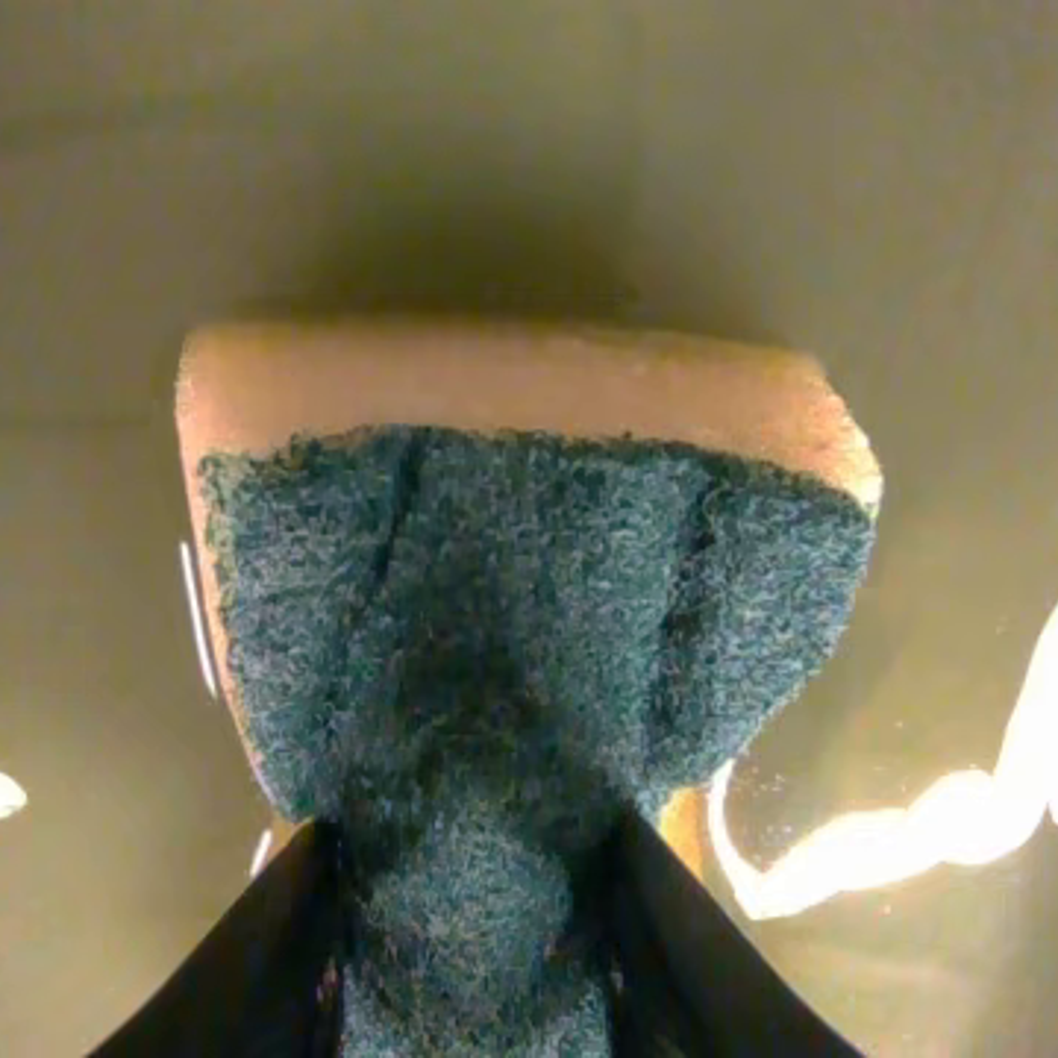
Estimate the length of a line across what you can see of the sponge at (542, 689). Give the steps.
Real span ≈ 5.0 cm
Edges: (221, 689), (797, 689)
Span in the image = 797 − 221 = 576 px
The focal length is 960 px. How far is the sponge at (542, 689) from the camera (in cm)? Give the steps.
Distance = focal length × real span / span in the image = 960 × 5.0 / 576 = 8.3 cm
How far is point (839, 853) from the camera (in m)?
0.11
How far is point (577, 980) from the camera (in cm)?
8.7
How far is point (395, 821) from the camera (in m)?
0.08
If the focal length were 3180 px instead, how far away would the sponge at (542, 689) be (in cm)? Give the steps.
Distance = focal length × real span / span in the image = 3180 × 5.0 / 576 = 27.6 cm
